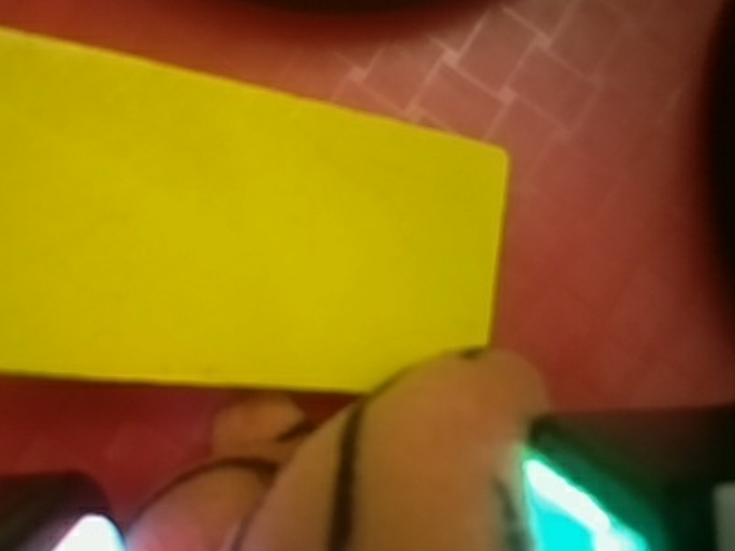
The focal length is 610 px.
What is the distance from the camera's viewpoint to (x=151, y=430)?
7.4 centimetres

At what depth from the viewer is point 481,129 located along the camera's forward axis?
7.8cm

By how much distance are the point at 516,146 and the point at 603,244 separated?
0.054 ft

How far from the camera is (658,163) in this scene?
8.0 centimetres

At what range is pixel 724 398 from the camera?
81 mm

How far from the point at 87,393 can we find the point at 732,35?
0.308 ft

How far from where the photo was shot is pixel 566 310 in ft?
0.258

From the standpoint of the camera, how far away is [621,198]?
0.261 feet

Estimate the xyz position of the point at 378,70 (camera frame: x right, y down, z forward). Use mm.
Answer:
(1, -26, 77)

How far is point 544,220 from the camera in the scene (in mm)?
79

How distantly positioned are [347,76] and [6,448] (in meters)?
0.064

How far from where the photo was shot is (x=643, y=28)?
80mm

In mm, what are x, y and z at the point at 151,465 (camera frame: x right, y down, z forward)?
(-27, 24, 74)

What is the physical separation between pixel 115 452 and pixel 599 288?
6.5cm

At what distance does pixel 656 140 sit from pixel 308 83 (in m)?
0.045

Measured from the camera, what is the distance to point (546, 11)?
0.079 meters

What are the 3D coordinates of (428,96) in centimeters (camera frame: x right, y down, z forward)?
(0.8, -2.2, 7.8)
